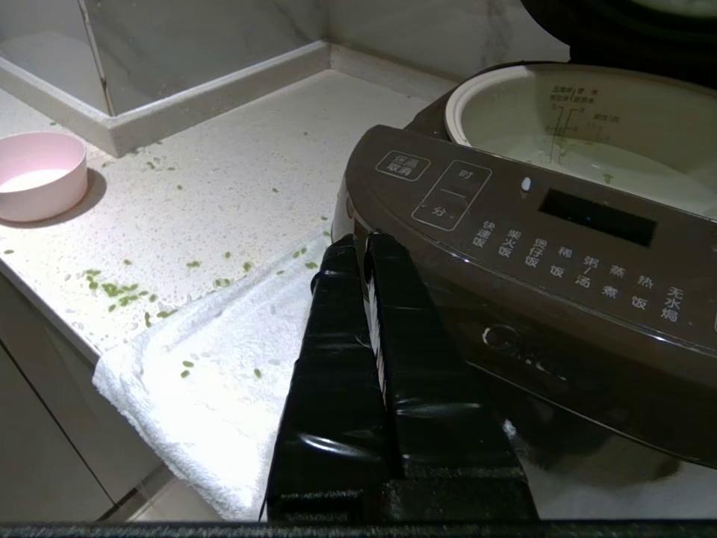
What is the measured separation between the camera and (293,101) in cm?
71.5

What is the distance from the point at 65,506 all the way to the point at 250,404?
75.4 centimetres

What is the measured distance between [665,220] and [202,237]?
391 millimetres

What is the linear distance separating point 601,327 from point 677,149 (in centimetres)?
31.4

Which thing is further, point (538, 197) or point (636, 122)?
point (636, 122)

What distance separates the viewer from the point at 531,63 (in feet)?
1.323

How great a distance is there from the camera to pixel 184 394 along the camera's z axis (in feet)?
1.110

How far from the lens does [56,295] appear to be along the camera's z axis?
0.406 m

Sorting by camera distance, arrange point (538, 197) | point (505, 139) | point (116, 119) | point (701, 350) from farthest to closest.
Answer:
point (116, 119) > point (505, 139) > point (538, 197) > point (701, 350)

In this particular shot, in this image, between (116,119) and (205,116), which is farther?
(205,116)

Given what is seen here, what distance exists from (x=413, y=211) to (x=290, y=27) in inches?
25.05

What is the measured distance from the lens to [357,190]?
21.5 centimetres

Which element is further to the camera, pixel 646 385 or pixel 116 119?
pixel 116 119

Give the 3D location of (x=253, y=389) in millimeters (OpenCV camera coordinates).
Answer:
(-77, 88, 346)

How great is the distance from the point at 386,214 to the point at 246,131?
0.492 metres

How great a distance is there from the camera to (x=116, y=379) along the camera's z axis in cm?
34.7

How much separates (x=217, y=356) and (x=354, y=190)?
0.209 m

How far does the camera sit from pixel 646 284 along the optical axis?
0.179m

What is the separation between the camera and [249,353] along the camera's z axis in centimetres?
36.9

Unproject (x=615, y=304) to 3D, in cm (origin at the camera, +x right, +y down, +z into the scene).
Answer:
(8.8, 1.3, 17.3)

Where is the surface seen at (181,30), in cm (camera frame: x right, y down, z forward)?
(-21.7, -29.0, 58.0)

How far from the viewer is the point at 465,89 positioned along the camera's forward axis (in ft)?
1.169

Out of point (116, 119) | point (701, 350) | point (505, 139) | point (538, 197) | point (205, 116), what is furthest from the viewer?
point (205, 116)
